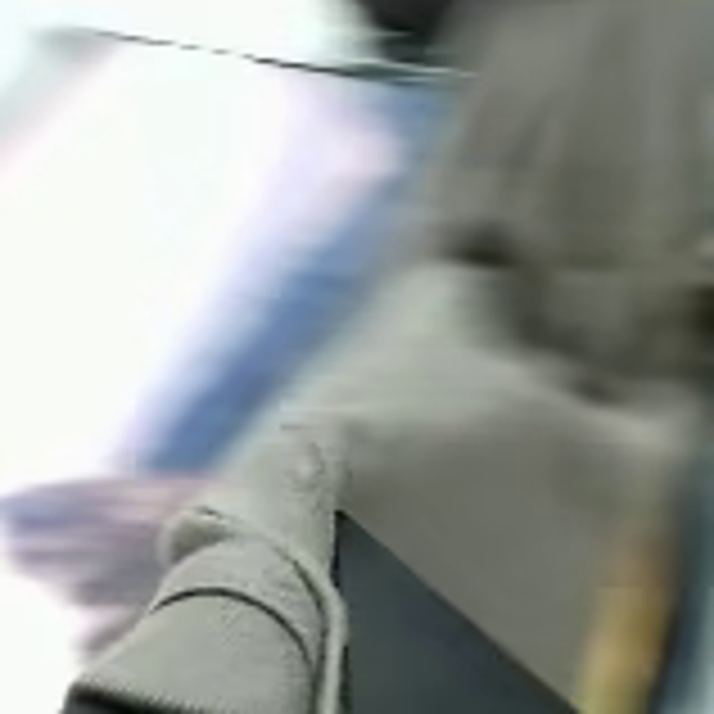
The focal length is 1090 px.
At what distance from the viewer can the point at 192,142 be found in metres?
1.256

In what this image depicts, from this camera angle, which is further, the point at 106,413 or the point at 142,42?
the point at 142,42

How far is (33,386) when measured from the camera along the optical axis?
1006mm

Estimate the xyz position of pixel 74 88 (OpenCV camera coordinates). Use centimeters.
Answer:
(-35.6, -34.0, 136.6)

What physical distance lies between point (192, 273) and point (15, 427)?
0.239m

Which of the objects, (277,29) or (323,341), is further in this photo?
(277,29)

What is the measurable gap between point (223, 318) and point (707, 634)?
1.708 feet

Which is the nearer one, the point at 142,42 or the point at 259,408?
the point at 259,408

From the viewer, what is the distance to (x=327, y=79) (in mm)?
1313

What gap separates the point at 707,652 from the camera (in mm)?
775

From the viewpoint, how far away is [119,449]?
946 millimetres

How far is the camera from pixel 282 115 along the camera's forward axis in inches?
50.00

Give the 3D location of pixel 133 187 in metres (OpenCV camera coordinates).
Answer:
(-0.249, -0.189, 1.207)

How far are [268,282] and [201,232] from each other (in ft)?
0.369

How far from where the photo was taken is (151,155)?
1.247 meters

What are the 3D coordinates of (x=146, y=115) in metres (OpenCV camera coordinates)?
(-0.253, -0.291, 1.306)

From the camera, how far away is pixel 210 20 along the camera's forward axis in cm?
143.5

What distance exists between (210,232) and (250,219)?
4.5 centimetres

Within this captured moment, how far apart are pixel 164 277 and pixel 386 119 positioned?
33.0 cm

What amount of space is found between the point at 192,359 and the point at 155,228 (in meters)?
0.202

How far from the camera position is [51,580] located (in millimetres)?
860
